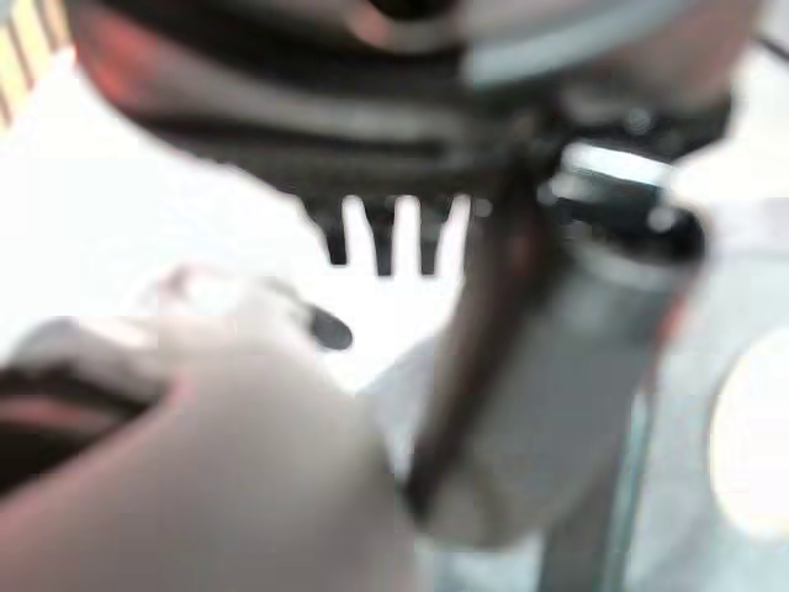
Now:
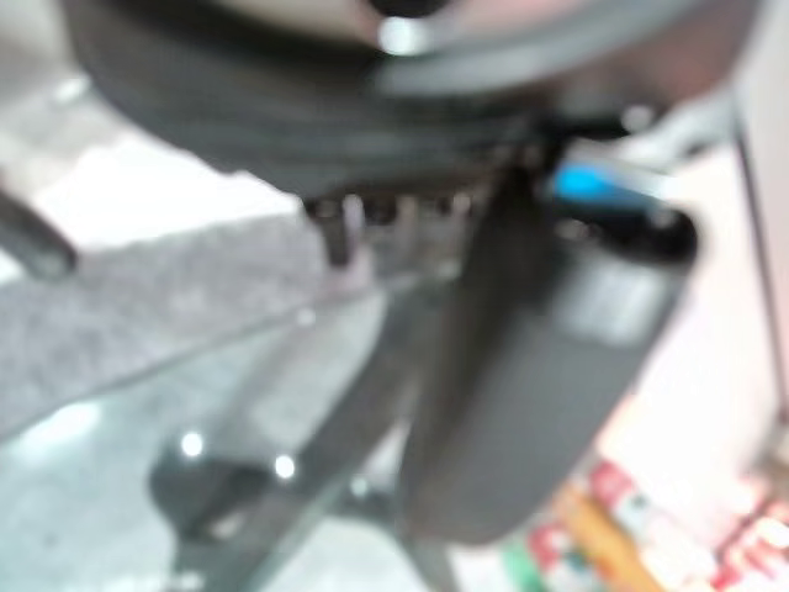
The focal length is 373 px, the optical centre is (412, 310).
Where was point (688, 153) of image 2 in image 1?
on the gripper
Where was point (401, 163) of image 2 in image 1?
on the gripper
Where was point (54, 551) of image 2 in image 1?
out of view
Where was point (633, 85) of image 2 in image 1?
on the gripper
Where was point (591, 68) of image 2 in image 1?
on the gripper
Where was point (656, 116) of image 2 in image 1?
on the gripper
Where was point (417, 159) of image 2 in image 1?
on the gripper
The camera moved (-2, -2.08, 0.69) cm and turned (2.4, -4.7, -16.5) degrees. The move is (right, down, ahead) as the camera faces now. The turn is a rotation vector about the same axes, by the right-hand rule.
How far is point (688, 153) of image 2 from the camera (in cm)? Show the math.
Same point in image 1: it moves with the camera, so can't triangulate
Estimated depth ≈ 5.2 cm
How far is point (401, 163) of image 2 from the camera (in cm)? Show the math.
Same point in image 1: it moves with the camera, so can't triangulate
Estimated depth ≈ 6.0 cm
